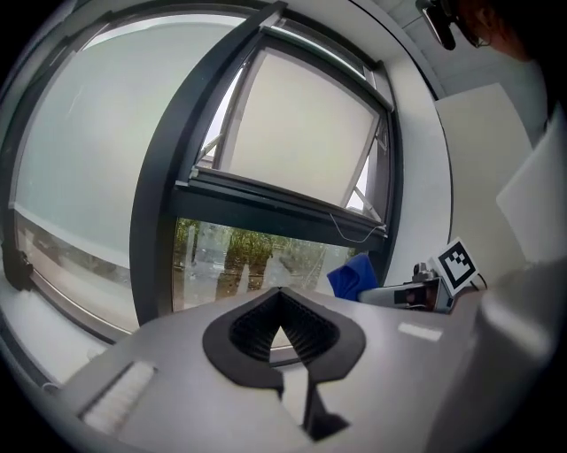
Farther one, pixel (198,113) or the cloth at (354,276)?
The farther one is pixel (198,113).
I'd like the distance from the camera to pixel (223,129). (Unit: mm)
Pixel (223,129) sits about 501 mm away.
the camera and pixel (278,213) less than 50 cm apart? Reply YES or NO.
YES
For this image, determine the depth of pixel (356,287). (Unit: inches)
7.0 in from the camera.
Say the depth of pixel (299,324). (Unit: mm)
That's 82 mm.
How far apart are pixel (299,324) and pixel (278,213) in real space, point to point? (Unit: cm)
The distance is about 31.2 cm.
